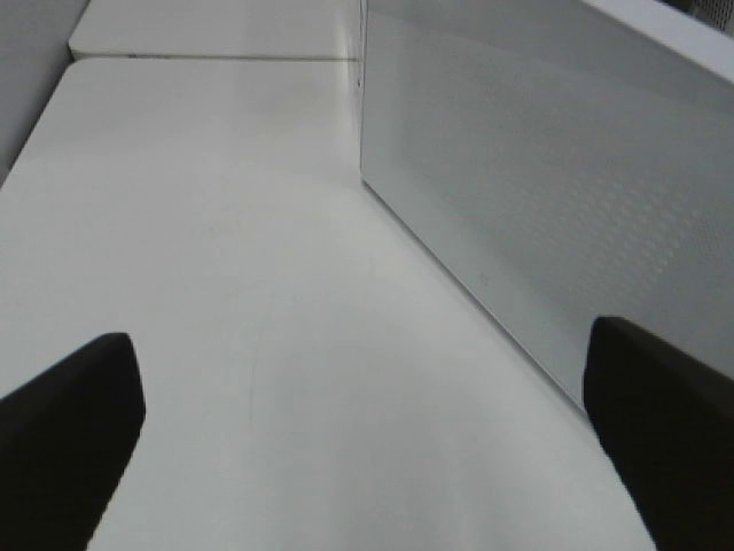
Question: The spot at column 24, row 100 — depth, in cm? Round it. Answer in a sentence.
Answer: The spot at column 24, row 100 sits 60 cm from the camera.

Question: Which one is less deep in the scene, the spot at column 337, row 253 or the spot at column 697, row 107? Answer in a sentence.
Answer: Weighing the spot at column 337, row 253 against the spot at column 697, row 107 for camera distance, the nearer is the spot at column 697, row 107.

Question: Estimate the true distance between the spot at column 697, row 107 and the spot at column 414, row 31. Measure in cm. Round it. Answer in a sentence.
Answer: A straight line from the spot at column 697, row 107 to the spot at column 414, row 31 would be 21 cm long.

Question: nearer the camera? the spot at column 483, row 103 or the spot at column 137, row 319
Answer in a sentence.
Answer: Of the spot at column 137, row 319 and the spot at column 483, row 103, the one nearer the lens is the spot at column 483, row 103.

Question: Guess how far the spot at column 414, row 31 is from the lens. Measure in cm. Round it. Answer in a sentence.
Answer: The camera's distance to the spot at column 414, row 31 comes out to 40 cm.

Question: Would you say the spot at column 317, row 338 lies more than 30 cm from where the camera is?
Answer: yes

